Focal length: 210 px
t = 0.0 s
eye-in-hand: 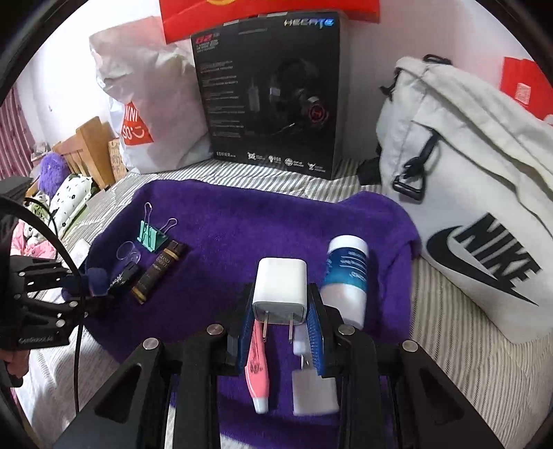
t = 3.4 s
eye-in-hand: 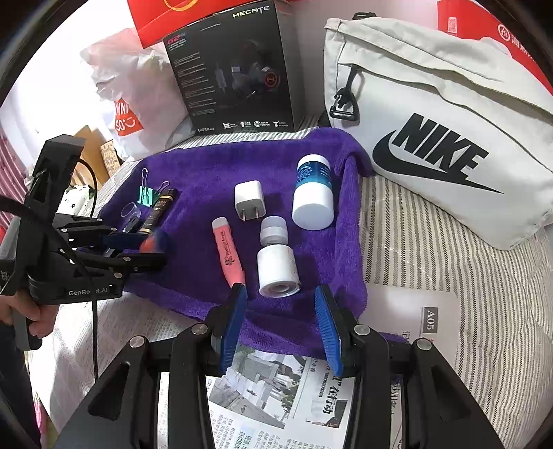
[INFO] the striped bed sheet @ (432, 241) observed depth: 17.0 centimeters
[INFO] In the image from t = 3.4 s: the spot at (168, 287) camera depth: 17.8 centimeters
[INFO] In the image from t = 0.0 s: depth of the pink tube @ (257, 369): 12.6 centimeters
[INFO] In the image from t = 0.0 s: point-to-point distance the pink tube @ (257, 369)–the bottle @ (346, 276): 9.3 centimeters
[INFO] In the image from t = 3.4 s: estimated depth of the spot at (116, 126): 29.4 centimeters
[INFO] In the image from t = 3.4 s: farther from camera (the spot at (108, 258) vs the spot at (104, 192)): the spot at (104, 192)
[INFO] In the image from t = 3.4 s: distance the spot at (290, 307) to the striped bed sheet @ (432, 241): 14.9 centimeters
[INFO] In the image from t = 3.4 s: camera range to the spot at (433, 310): 12.5 centimeters
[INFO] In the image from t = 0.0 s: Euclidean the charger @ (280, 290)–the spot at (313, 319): 2.2 centimeters
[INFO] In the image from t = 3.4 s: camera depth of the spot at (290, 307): 15.3 centimeters
